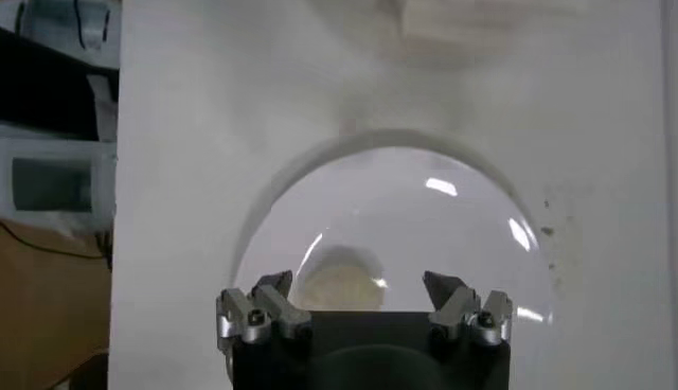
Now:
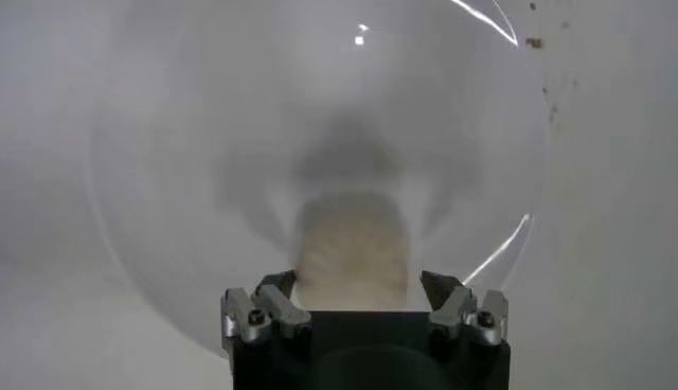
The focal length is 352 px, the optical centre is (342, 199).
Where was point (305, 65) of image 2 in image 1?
[379, 245]
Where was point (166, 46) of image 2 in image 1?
[285, 233]
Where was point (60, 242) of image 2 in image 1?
[194, 365]
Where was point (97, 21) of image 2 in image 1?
[235, 207]
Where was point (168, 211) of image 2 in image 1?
hidden
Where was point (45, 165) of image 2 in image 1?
[188, 309]
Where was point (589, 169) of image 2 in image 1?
[584, 327]
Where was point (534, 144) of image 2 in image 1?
[543, 310]
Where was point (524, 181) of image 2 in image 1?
[534, 338]
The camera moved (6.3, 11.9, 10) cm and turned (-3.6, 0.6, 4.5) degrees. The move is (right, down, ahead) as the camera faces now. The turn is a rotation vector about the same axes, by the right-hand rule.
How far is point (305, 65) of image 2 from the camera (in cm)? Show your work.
In image 1: (379, 245)
Lens distortion: small
With the camera's turn undone = (379, 245) rotated by (3.6, -0.6, -4.5) degrees = (378, 220)
Disparity in y = 220 − 65 = 155 px
Pixels from centre = 220 − 199 = 21 px
Depth = (focal length × move down − pixels from centre × move ahead) ÷ disparity = (352 × 11.9 − 21 × 10) ÷ 155 = (4188.8 − 210) ÷ 155 = 3978.8 ÷ 155 = 25.7 cm
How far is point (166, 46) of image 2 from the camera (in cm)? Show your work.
In image 1: (285, 233)
Lens distortion: small
With the camera's turn undone = (285, 233) rotated by (3.6, -0.6, -4.5) degrees = (283, 215)
Disparity in y = 215 − 46 = 169 px
Pixels from centre = 215 − 199 = 16 px
Depth = (focal length × move down − pixels from centre × move ahead) ÷ disparity = (352 × 11.9 − 16 × 10) ÷ 169 = (4188.8 − 160) ÷ 169 = 4028.8 ÷ 169 = 23.8 cm
